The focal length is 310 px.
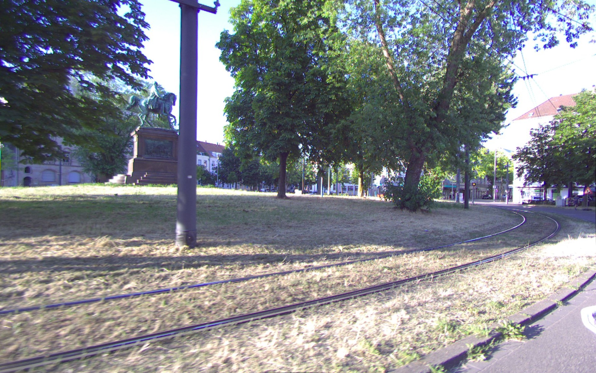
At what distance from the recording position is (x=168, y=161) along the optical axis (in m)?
32.5

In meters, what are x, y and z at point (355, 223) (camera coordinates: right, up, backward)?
(2.02, -1.21, -11.14)

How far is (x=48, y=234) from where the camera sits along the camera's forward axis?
6757 mm

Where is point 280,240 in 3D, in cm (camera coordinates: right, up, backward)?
(-49, -126, -770)

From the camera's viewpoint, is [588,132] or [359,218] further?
[588,132]

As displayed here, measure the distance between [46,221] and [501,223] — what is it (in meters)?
18.3

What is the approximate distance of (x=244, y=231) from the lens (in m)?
8.43

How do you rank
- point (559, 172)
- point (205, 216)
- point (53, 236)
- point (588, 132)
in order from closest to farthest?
point (53, 236) < point (205, 216) < point (588, 132) < point (559, 172)

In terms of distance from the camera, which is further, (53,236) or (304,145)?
(304,145)

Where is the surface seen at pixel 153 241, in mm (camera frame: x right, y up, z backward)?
(-3333, -1138, -6929)

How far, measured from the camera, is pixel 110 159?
49387 mm

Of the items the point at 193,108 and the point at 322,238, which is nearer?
the point at 193,108

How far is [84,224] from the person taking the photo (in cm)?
786

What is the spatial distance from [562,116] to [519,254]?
37.9 m

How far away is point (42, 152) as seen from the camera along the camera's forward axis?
7092 mm

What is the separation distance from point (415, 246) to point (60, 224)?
9520mm

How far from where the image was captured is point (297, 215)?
39.8 feet

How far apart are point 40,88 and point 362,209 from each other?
13278mm

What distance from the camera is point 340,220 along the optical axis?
1137 cm

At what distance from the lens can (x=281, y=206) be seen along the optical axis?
1512cm

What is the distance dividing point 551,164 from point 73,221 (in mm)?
52495

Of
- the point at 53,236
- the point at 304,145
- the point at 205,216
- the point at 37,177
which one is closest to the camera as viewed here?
the point at 53,236

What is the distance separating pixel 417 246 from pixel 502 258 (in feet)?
6.62
